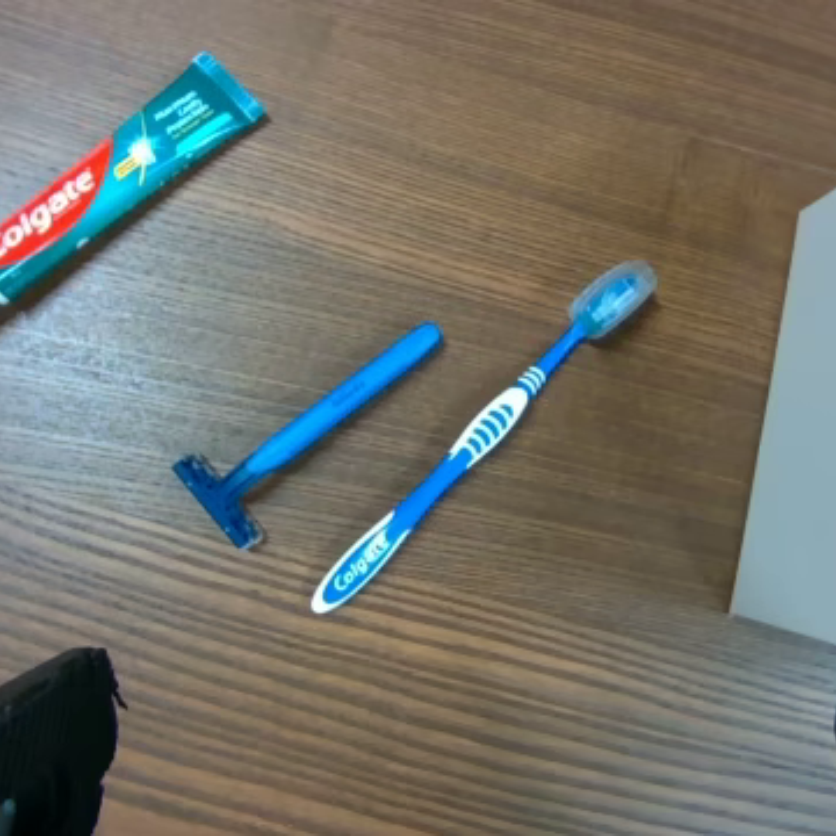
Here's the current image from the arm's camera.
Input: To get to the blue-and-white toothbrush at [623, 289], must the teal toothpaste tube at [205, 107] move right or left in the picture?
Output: Right.
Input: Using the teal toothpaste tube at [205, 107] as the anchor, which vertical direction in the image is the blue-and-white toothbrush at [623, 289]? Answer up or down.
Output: Down.
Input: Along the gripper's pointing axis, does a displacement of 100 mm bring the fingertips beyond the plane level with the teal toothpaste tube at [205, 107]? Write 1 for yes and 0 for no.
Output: 0
